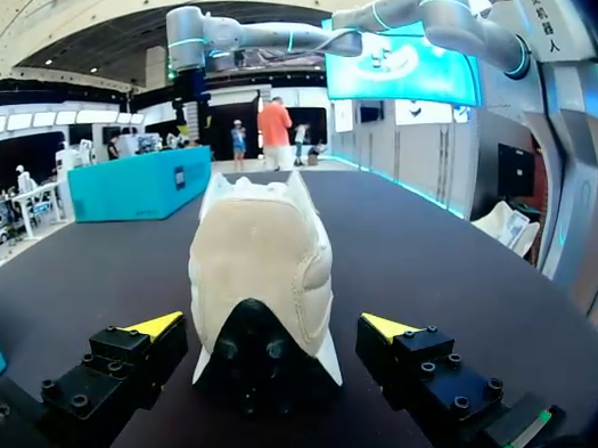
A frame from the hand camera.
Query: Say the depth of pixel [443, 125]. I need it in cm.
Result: It's 309.6 centimeters away.
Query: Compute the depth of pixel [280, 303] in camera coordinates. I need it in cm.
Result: 9.2 centimeters or so.
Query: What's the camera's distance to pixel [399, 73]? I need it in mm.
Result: Maybe 1202 millimeters.
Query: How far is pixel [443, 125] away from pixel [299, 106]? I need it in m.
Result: They're about 4.912 meters apart.
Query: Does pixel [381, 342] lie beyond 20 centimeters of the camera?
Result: No.
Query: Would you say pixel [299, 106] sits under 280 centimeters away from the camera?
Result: No.
